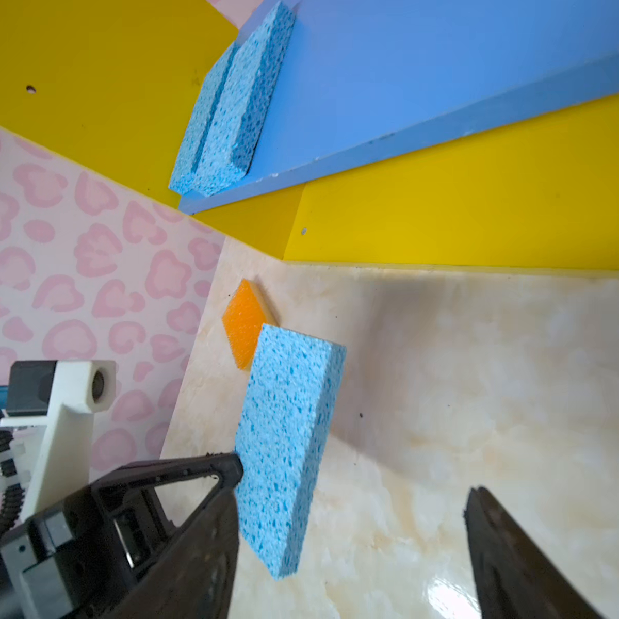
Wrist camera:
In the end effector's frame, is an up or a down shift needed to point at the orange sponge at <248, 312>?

Shift down.

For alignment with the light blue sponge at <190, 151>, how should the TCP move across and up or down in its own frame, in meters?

It's 0.141 m left and 0.067 m up.

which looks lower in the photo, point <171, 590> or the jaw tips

In the photo, point <171, 590> appears lower than the jaw tips.

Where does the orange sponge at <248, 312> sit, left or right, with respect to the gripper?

For the orange sponge at <248, 312>, it's left.

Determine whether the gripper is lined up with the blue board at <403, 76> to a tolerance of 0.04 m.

Nope

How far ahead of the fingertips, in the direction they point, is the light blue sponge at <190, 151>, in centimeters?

Approximately 28.0 cm.

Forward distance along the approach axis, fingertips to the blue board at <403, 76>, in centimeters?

Roughly 9.6 cm ahead of the tips.

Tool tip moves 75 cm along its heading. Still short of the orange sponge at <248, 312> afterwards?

Nope

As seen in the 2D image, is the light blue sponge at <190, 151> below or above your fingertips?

In the 2D image, the light blue sponge at <190, 151> is above the fingertips.

